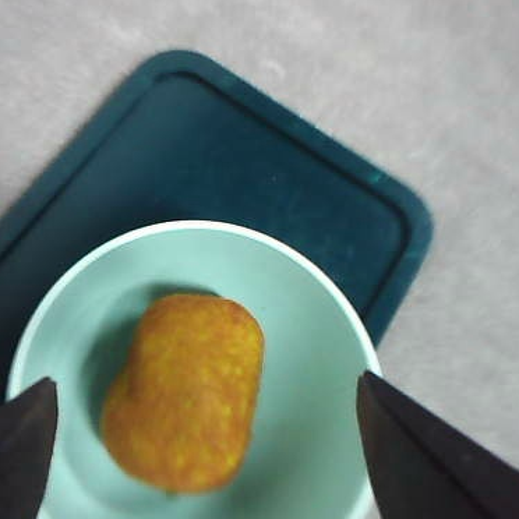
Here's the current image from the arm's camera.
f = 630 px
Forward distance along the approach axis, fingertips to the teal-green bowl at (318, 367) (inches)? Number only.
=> 3.9
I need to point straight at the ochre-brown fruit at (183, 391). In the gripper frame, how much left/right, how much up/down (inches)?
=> left 0.4, down 1.9
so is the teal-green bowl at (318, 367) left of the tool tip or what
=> No
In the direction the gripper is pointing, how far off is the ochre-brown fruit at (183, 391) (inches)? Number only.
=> 2.9
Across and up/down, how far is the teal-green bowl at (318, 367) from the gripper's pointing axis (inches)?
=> right 1.6, down 2.2
